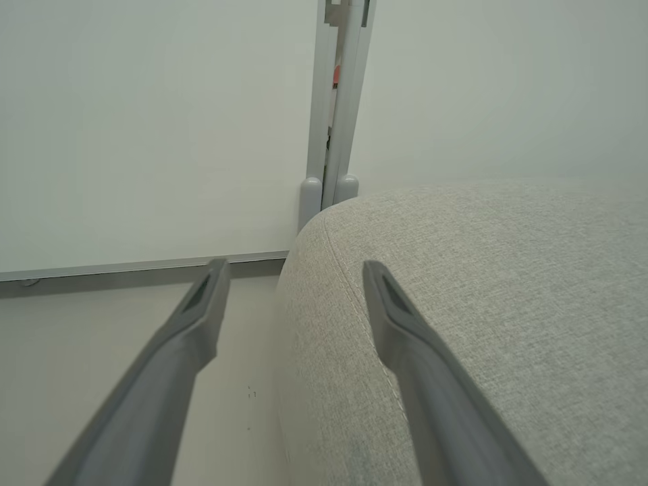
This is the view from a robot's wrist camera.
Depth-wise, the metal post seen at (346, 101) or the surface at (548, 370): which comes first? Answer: the surface at (548, 370)
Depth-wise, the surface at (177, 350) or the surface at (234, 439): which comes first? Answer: the surface at (177, 350)
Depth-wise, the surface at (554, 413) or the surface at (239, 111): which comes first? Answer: the surface at (554, 413)
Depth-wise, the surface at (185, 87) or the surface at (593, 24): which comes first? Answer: the surface at (185, 87)
